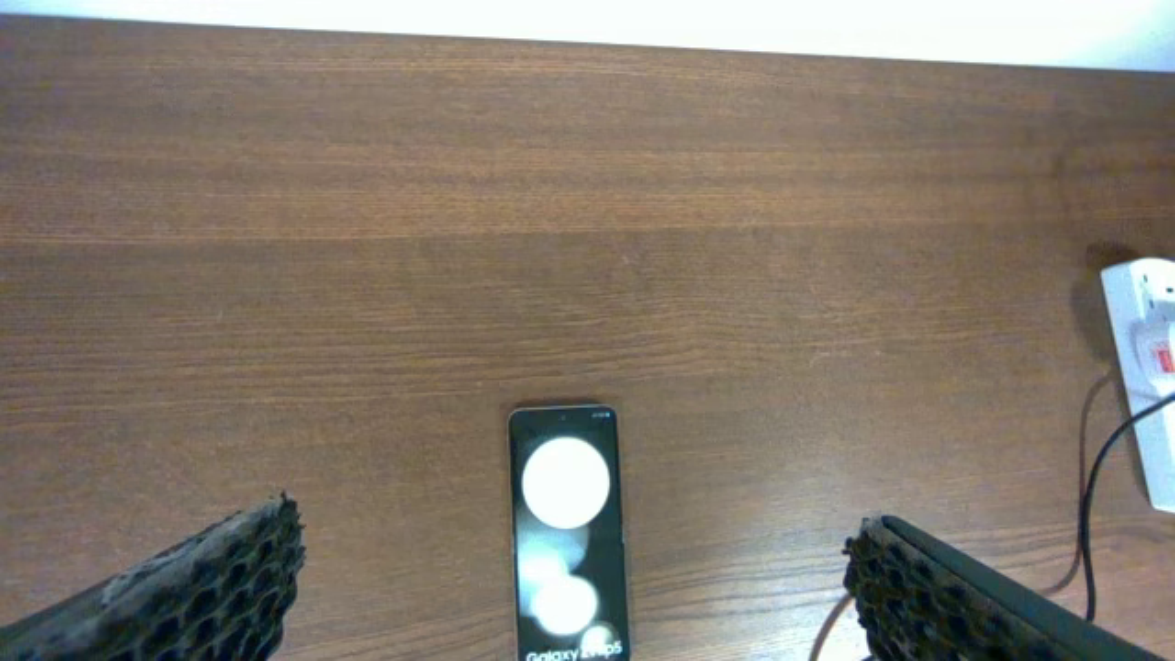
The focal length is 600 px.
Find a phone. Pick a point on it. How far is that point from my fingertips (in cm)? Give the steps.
Where the fingertips would meet: at (582, 542), depth ≈ 9.5 cm
Phone: at (564, 447), depth ≈ 38.4 cm
Ahead = object depth - fingertip depth = 38.4 - 9.5 = 28.9 cm
Right of the fingertips ≈ -1.4 cm
Down from the fingertips ≈ 4.1 cm
Distance = sqrt(ahead^2 + right^2 + down^2) = sqrt(28.9^2 + (-1.4)^2 + 4.1^2) = 29.2 cm
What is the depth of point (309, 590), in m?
0.344
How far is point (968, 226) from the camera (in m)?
0.492
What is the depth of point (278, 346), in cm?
36.3
